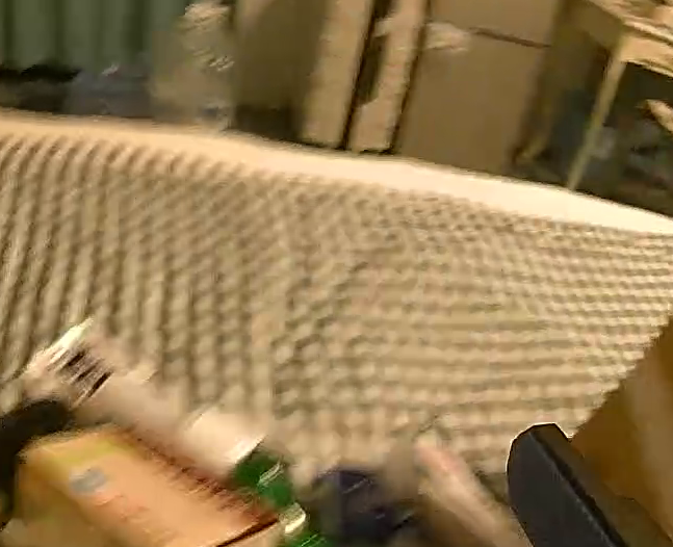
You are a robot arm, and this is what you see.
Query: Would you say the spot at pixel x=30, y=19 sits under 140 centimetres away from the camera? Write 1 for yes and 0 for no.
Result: 0
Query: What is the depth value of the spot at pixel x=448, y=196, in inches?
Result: 25.7 inches
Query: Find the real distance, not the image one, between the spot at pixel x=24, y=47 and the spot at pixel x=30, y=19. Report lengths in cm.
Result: 10.7 centimetres
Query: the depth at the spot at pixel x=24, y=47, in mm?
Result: 1984 millimetres
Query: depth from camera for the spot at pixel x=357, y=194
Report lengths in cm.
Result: 60.7 centimetres
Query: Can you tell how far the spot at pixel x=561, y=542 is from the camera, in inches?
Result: 3.6 inches
